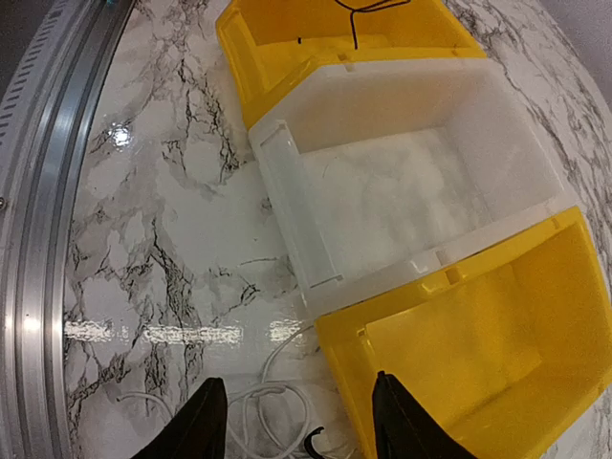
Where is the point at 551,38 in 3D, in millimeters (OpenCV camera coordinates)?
(433, -322, 383)

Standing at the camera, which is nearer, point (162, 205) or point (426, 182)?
point (162, 205)

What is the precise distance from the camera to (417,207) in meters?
0.230

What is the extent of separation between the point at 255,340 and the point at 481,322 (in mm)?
159

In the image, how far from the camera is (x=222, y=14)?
224mm

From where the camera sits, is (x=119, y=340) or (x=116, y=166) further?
(x=116, y=166)

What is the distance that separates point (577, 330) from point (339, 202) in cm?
19.5

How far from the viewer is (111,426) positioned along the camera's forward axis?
0.158 meters

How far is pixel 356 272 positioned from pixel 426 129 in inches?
5.44

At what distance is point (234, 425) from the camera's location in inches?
6.74

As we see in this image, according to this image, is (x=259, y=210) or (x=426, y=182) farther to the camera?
(x=426, y=182)

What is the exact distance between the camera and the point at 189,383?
0.578 feet

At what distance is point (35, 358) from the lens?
16.5cm

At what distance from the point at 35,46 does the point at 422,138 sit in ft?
1.366

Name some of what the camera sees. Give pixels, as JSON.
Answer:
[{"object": "whitish cable", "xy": [277, 402]}]

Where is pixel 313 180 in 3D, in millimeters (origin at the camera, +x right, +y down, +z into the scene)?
(10, -32, 227)

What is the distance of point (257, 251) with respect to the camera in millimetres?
208

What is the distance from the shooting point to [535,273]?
0.199 m
